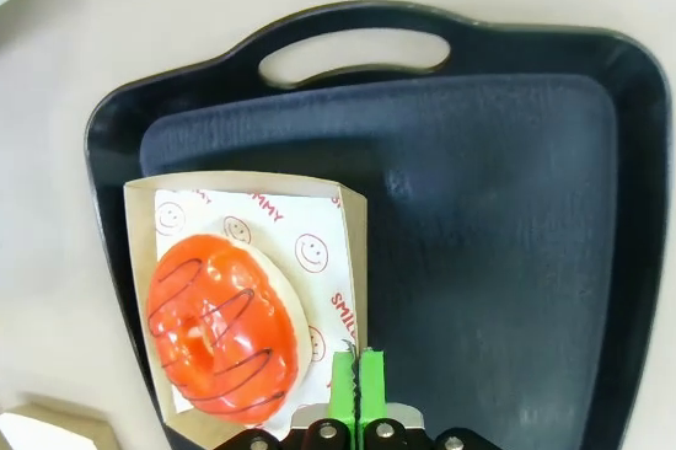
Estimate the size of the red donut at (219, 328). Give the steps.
Actual span ≈ 8.4 cm
Edge pixels: (169, 247), (281, 406)
Span in the image = √((281 − 169)² + (406 − 247)²) = 194 px
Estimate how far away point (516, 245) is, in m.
0.211
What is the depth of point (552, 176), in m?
0.197
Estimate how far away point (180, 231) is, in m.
0.197
